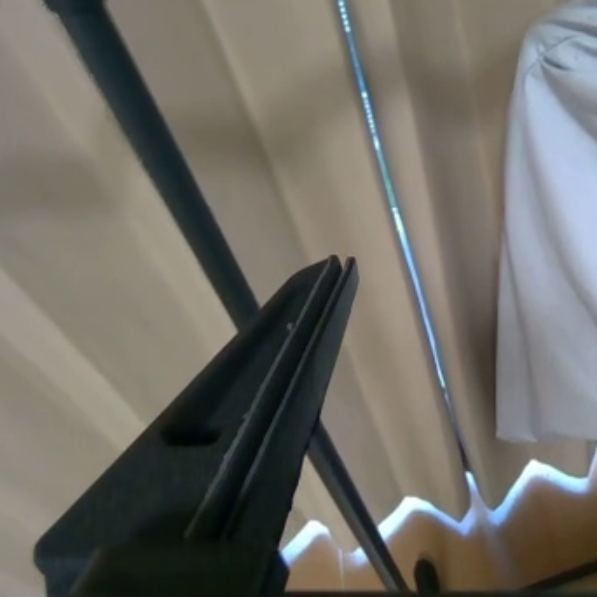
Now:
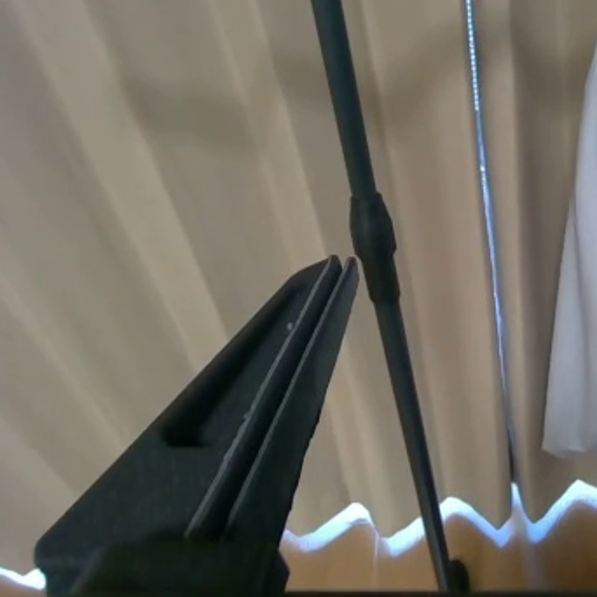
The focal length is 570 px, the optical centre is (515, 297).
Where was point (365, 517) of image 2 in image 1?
[325, 533]
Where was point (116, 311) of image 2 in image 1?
out of view
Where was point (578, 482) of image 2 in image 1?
[533, 462]
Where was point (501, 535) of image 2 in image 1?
[463, 525]
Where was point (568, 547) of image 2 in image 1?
[529, 528]
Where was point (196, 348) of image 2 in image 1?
[102, 420]
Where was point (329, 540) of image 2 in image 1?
[296, 555]
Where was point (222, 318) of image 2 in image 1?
[125, 389]
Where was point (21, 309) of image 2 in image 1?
out of view
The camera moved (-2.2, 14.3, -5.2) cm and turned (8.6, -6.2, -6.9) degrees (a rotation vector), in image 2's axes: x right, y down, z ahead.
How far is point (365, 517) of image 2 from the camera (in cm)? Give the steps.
Same point in image 1: (325, 533)
Lens distortion: small
With the camera's turn undone = (325, 533) rotated by (-8.6, 6.2, 6.9) degrees = (347, 608)
Parallax in y = 608 - 517 = 91 px
Pixels from centre = 608 - 297 = 311 px
Depth = (focal length × move down - pixels from centre × move ahead) / parallax = (570 × 14.3 - 311 × (-5.2)) / 91 = (8151 - (-1617.2)) / 91 = 9768.2 / 91 = 107.3 cm
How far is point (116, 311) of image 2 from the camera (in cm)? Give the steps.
Same point in image 1: out of view, so can't triangulate
Estimated depth ≈ 78.4 cm
